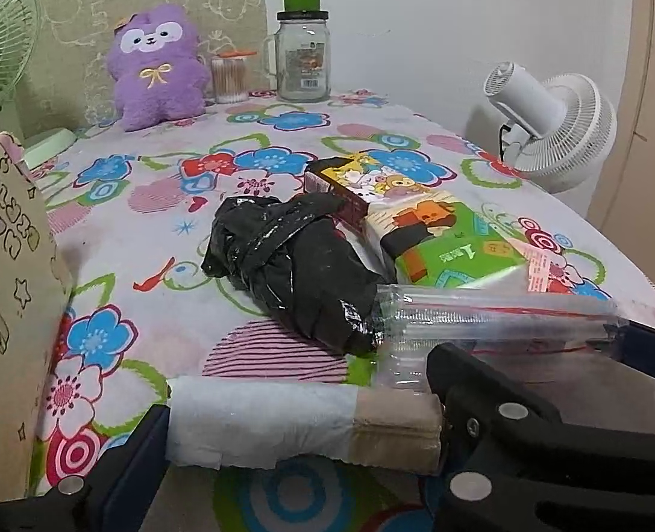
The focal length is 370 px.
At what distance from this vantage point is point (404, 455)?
0.093m

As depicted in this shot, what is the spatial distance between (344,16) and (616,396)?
2.227 ft

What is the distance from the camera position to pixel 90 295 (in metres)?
0.169

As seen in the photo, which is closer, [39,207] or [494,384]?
[494,384]

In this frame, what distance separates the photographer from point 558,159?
57.9cm

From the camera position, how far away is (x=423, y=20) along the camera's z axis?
1.971 feet

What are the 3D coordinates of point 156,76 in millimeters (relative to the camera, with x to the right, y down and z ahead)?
(-221, -263, 413)

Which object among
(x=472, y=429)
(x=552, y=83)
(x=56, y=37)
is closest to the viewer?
(x=472, y=429)

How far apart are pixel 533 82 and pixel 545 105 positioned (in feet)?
0.159

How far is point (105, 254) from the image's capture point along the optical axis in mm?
198

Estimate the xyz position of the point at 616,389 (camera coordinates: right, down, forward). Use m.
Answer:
(0.131, 0.050, 0.122)

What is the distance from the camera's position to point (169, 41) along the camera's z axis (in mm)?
418

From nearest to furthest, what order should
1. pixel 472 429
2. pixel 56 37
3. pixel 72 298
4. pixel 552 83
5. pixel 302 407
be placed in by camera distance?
pixel 472 429, pixel 302 407, pixel 72 298, pixel 56 37, pixel 552 83

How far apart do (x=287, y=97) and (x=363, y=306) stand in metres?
0.455

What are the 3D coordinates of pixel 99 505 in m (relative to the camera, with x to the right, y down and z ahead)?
(-0.047, 0.049, 0.054)

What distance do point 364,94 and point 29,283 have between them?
22.19 inches

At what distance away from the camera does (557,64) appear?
2.384 ft

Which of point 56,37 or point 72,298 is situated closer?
point 72,298

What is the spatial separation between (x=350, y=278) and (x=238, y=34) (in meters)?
0.577

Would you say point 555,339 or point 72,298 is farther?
point 72,298

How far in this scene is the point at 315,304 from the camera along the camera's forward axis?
0.136m

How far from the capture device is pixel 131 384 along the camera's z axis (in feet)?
0.418
